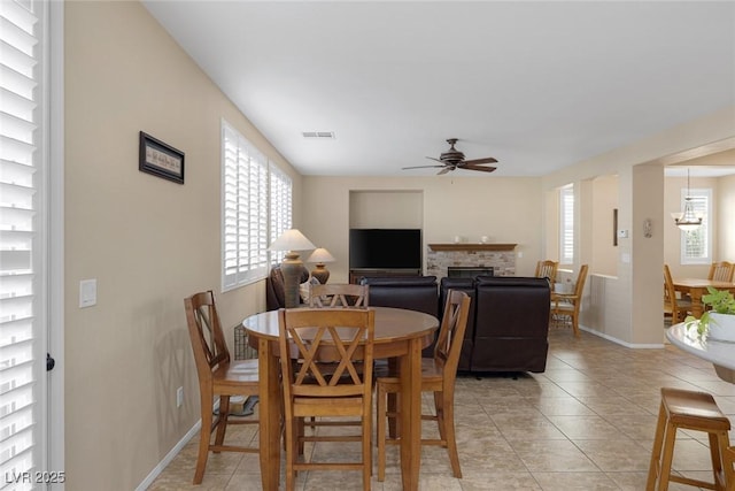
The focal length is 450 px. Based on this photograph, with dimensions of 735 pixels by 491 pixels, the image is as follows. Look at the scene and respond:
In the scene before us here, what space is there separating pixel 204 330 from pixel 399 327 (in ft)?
5.33

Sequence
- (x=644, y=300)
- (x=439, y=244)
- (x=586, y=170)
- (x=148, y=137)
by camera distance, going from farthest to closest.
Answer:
(x=439, y=244), (x=586, y=170), (x=644, y=300), (x=148, y=137)

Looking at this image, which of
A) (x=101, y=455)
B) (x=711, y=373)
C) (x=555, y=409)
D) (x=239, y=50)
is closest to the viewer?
(x=101, y=455)

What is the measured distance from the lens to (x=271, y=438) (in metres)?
2.41

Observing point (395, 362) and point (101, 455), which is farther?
point (395, 362)

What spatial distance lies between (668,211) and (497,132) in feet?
18.4

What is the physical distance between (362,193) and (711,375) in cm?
605

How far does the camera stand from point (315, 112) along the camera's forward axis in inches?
177

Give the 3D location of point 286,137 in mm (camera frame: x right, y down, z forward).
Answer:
(-999, -1332, 5520)

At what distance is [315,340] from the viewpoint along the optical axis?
2195 mm

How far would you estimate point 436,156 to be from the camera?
6.72 m

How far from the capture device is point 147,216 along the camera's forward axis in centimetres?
255

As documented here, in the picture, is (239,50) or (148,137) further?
(239,50)

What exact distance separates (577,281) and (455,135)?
3.25 m

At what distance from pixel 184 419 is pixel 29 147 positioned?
212 centimetres

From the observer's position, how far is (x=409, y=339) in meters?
2.47

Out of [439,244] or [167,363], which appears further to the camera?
[439,244]

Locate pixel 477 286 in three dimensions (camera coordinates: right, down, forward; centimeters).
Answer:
(109, 41, 443)

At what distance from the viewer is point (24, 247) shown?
163 cm

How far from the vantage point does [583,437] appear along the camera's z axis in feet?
10.5

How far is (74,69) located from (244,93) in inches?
83.9

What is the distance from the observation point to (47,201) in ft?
5.74

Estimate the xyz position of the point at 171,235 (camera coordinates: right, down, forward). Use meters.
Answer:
(-1.25, -0.07, 2.87)
